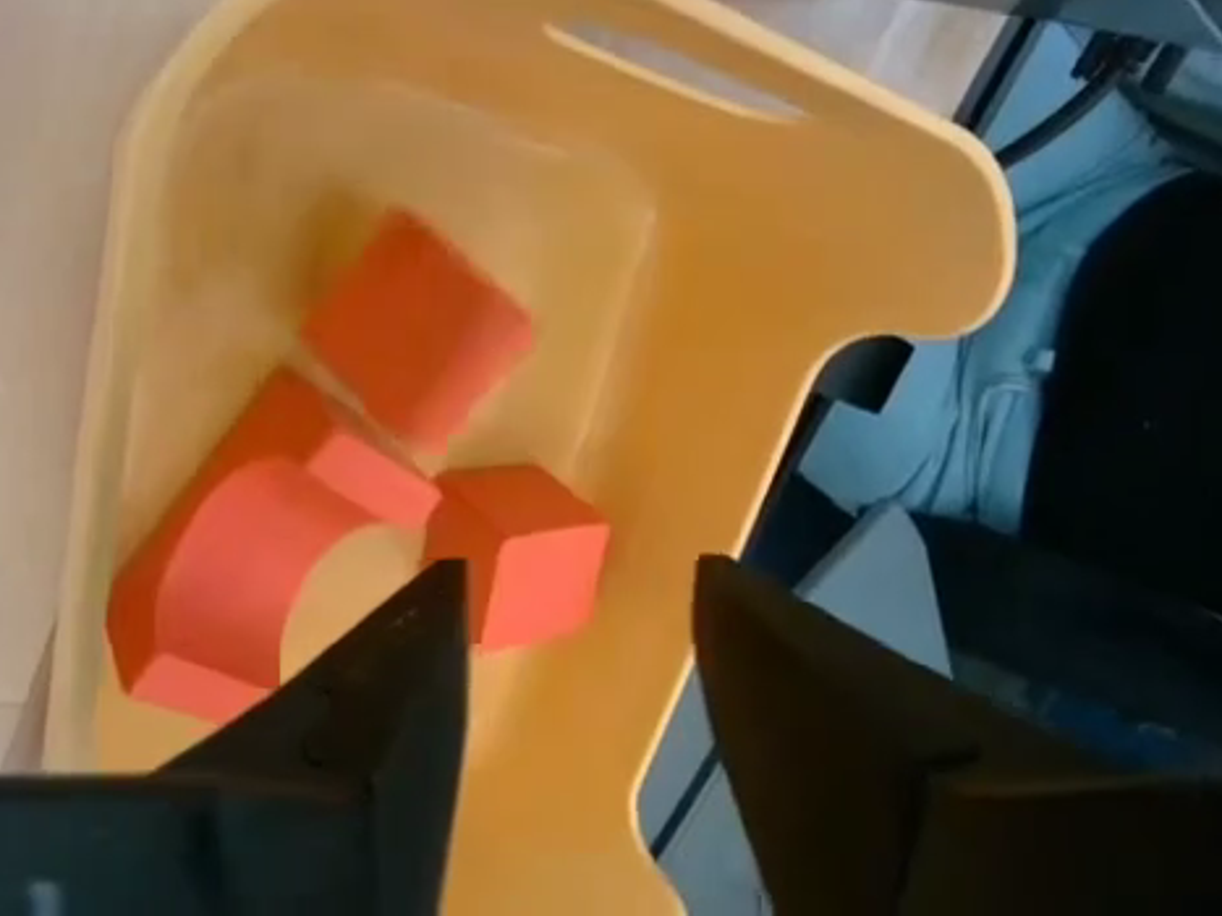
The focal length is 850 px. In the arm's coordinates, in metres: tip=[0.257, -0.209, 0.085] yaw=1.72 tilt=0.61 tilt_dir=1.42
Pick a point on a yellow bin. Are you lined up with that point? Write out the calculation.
Yellow bin: at (752, 317)
Going straight down, the gripper lands at: (356, 413)
Offset right in the picture ≈ 0.087 m
Offset up in the picture ≈ 0.005 m
Picture right, in the arm's axes = (cos(yaw), sin(yaw)) = (cos(1.72), sin(1.72)) = (-0.149, 0.989)
Picture up, in the arm's axes = (-sin(yaw), cos(yaw)) = (-0.989, -0.149)
Move = offset right * picture right + offset up * picture up = 0.087 * (-0.149, 0.989) + 0.005 * (-0.989, -0.149) = (-0.018, 0.085) m
Target = tip + move = (0.257, -0.209) + (-0.018, 0.085) = (0.239, -0.124) m
Length of the move = sqrt((-0.018)^2 + 0.085^2) = 0.087 m
Lined up (within 0.02 m)? 0.087 >= 0.02, so no
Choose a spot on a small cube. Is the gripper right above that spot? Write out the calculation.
Small cube: at (522, 550)
Going straight down, the gripper lands at: (356, 413)
Offset right in the picture ≈ 0.031 m
Offset up in the picture ≈ -0.038 m
Picture right, in the arm's axes = (cos(yaw), sin(yaw)) = (cos(1.72), sin(1.72)) = (-0.149, 0.989)
Picture up, in the arm's axes = (-sin(yaw), cos(yaw)) = (-0.989, -0.149)
Move = offset right * picture right + offset up * picture up = 0.031 * (-0.149, 0.989) + (-0.038) * (-0.989, -0.149) = (0.033, 0.036) m
Target = tip + move = (0.257, -0.209) + (0.033, 0.036) = (0.290, -0.173) m
Length of the move = sqrt(0.033^2 + 0.036^2) = 0.049 m
Lined up (within 0.02 m)? 0.049 >= 0.02, so no
